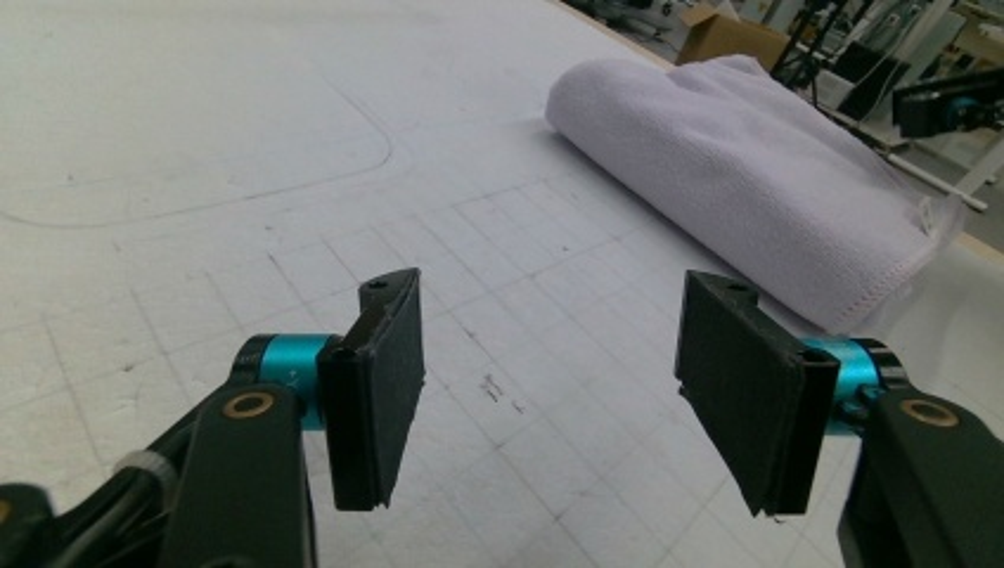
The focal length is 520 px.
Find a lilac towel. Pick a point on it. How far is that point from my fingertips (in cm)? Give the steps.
Where the fingertips would meet: at (546, 318), depth ≈ 11.4 cm
Lilac towel: at (716, 145), depth ≈ 23.7 cm
Ahead = object depth - fingertip depth = 23.7 - 11.4 = 12.3 cm
Right of the fingertips ≈ 8.9 cm
Down from the fingertips ≈ -7.1 cm
Distance = √(ahead² + right² + down²) = √(12.3² + 8.9² + (-7.1)²) = 16.8 cm
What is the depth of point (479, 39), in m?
0.385
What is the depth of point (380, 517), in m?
0.120
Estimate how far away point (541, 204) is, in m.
0.240
